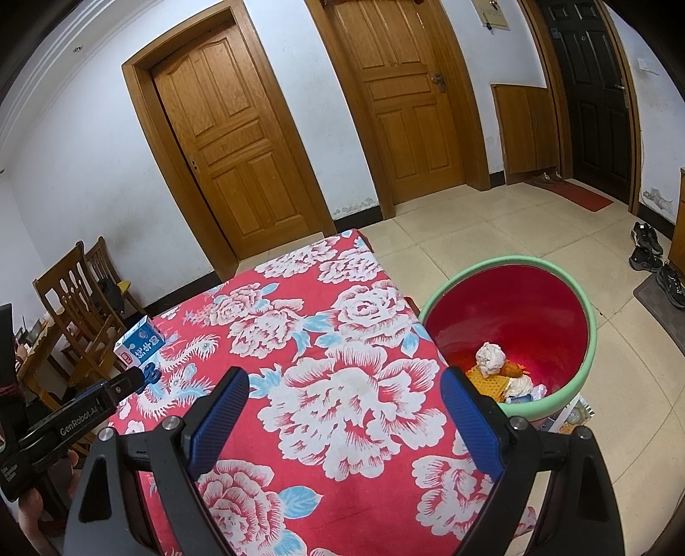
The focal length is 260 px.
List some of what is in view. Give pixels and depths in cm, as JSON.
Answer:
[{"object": "carton", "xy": [139, 342], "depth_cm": 40.7}, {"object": "green-rimmed red bin", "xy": [569, 294], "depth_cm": 25.6}]

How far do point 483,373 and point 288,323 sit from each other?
35.6 centimetres

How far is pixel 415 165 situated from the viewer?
1.867 metres

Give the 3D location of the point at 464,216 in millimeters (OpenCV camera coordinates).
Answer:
(812, -544, 1570)

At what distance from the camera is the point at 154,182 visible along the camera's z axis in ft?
4.554

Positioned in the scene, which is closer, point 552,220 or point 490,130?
point 552,220

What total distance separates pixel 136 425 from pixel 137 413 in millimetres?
26

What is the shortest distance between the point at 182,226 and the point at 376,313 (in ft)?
6.190

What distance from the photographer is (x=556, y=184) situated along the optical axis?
5.064 ft

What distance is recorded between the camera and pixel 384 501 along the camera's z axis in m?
0.151

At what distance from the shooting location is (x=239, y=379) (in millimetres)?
100

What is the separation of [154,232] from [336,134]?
5.015ft

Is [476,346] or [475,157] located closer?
[476,346]

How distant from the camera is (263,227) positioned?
2020 mm

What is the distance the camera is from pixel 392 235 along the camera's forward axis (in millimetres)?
1654

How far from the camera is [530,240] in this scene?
1.159m

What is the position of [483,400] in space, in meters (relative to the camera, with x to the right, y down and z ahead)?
(0.051, 0.038, 0.081)

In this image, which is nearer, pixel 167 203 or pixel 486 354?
pixel 486 354
